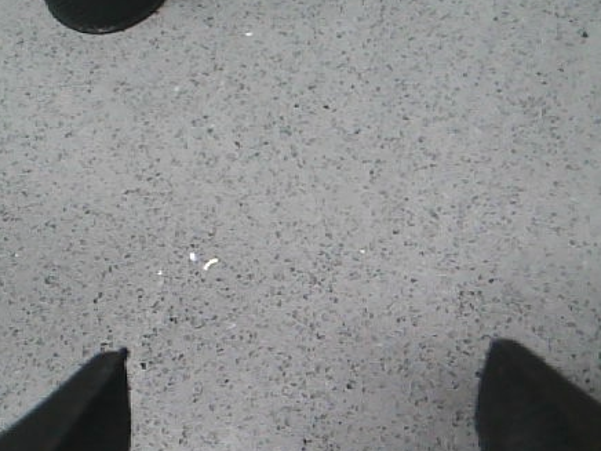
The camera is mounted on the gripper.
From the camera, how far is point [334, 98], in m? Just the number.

0.349

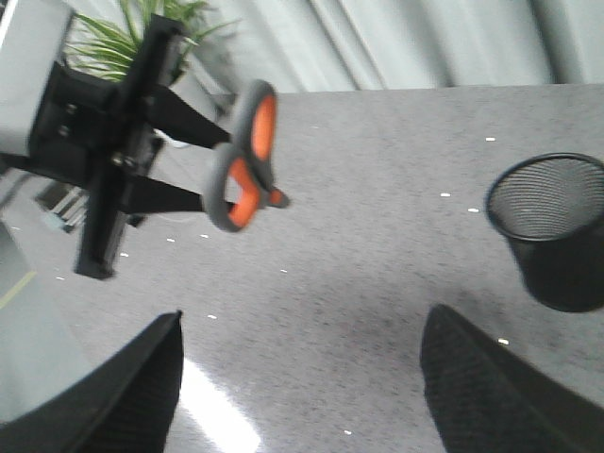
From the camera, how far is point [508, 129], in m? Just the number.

0.557

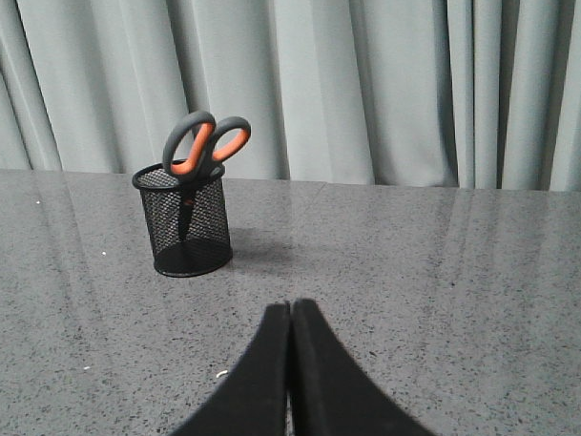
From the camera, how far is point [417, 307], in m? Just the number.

0.391

